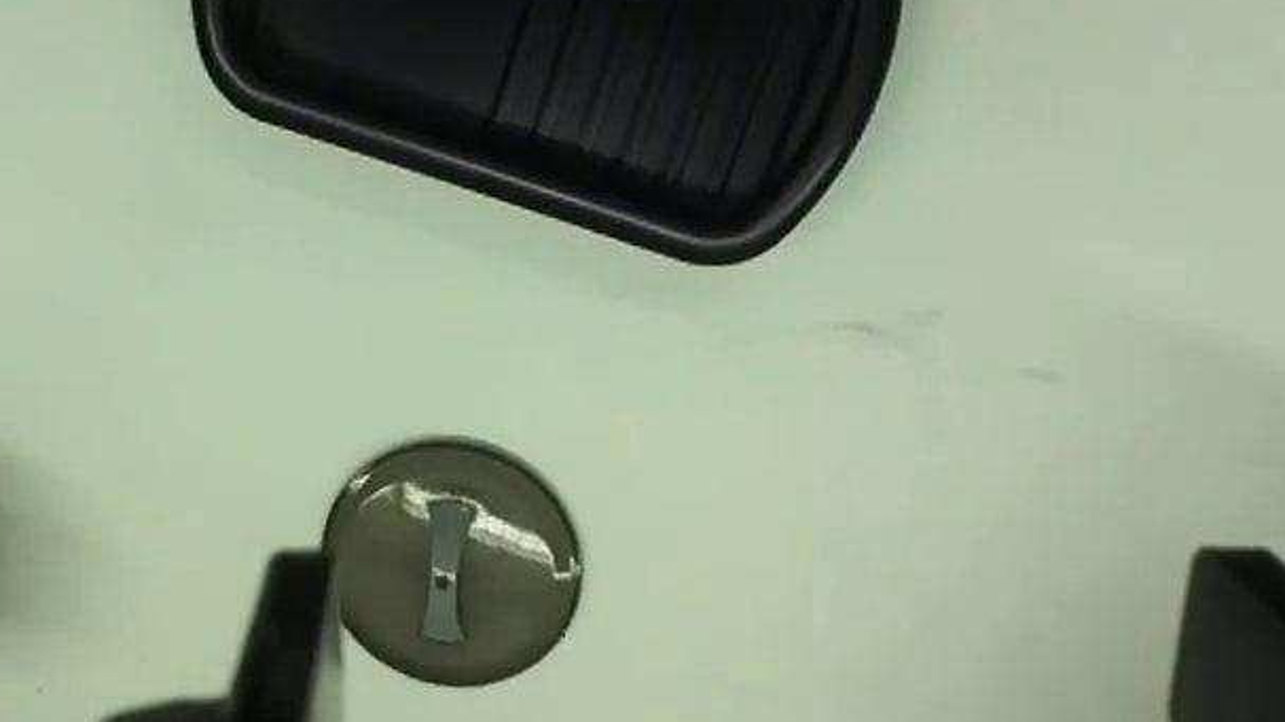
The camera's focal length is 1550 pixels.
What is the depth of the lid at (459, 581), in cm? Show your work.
Physical span ≈ 11.2 cm
Endpoints: (428, 441), (482, 682)
Span in pixels = √((482 − 428)² + (682 − 441)²) = 247 px
Depth = focal length × physical span / span in pixels = 1550 × 11.2 / 247 = 70.3 cm
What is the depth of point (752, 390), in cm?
61.8
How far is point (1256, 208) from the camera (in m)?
0.563
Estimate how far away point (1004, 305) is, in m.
0.590
